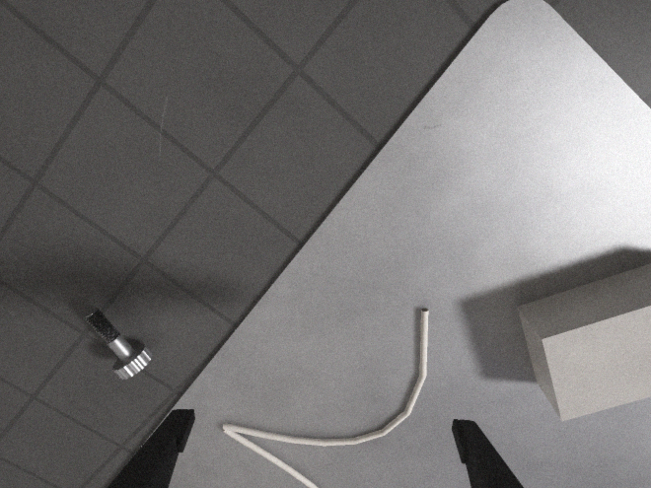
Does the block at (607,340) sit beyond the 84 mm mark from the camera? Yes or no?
Yes.

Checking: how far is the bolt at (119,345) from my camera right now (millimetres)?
Looks like 217 mm.

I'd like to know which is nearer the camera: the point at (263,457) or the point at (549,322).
The point at (549,322) is closer to the camera.

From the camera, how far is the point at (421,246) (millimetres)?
Somewhere near 208 mm.

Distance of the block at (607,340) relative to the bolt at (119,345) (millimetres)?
I'd say 228 mm.

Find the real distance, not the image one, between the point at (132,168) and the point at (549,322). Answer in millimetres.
Straight line: 201 mm.

